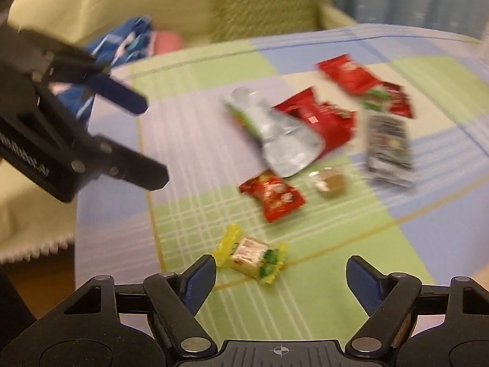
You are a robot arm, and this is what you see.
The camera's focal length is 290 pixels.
Which way, leftward or rightward in the camera's view, must the grey packet at pixel x=389, y=149 be slid to knock into the silver pouch at pixel x=281, y=136?
leftward
In the horizontal range covered by the brown cube at pixel x=329, y=183 and the yellow candy at pixel x=252, y=254, is the yellow candy at pixel x=252, y=254 at the left or right end?
left
If a zoomed-in crop is centered on the grey packet at pixel x=389, y=149 and I want it on the yellow candy at pixel x=252, y=254 instead, which way do I slide the crop, left or right?
left
Which way should a virtual pan shift the view, left or right, so that the brown cube at pixel x=329, y=183 drifts toward the centre?
right
Were the photo printed and hung upside down on a wall, which of the yellow candy at pixel x=252, y=254 or the brown cube at pixel x=329, y=183 would be seen nearer the ceiling?
the yellow candy
